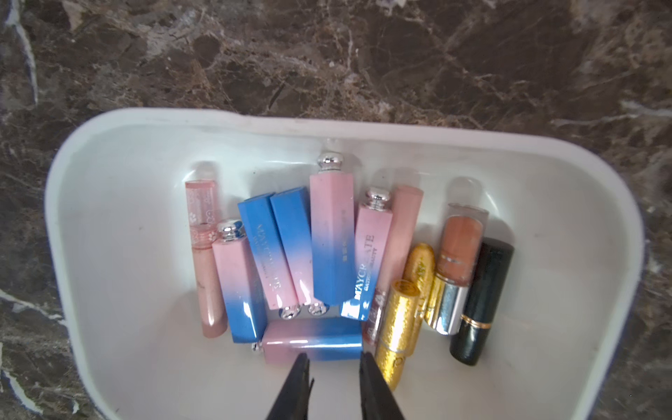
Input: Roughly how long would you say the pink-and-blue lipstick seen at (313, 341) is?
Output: About 69 millimetres
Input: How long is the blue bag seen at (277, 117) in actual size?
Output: Not visible
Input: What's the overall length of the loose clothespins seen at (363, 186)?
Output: Not in view
